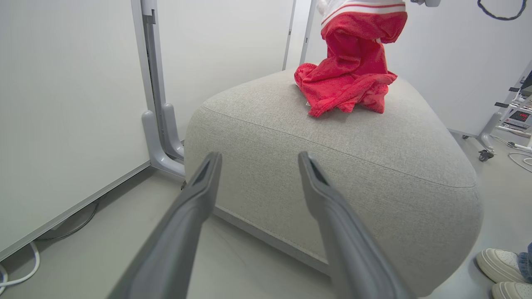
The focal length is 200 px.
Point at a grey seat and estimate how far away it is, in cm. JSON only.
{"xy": [373, 165], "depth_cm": 29.6}
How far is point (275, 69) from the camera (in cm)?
136.5
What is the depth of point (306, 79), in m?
0.41
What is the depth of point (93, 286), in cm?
39.7
